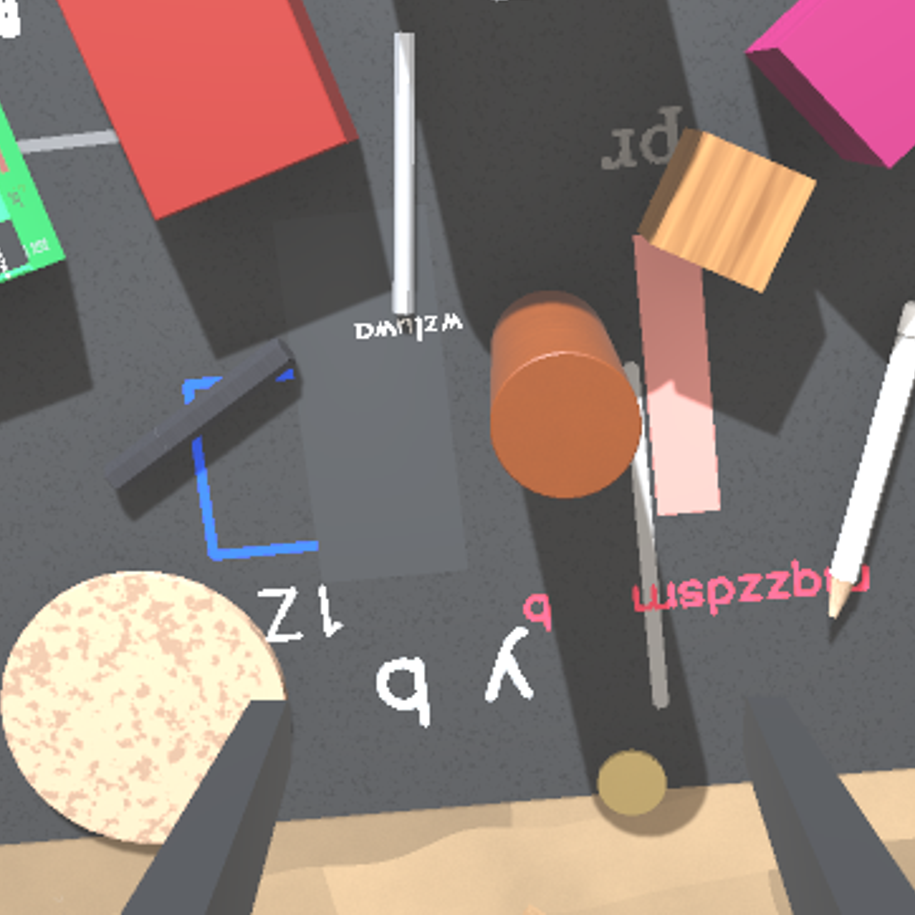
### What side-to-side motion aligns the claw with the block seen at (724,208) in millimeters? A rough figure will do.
53 right

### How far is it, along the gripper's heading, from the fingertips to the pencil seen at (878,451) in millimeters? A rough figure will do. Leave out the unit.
186

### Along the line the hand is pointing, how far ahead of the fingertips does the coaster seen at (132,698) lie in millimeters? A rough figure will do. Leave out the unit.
187

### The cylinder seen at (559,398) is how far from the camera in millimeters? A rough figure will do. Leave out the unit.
258

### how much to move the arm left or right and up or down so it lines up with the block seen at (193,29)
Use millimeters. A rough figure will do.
78 left and 88 up

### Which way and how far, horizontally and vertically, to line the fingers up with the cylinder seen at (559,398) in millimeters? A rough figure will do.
11 right and 10 up

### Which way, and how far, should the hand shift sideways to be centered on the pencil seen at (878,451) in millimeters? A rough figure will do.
102 right

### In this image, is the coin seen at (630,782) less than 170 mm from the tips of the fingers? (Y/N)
N

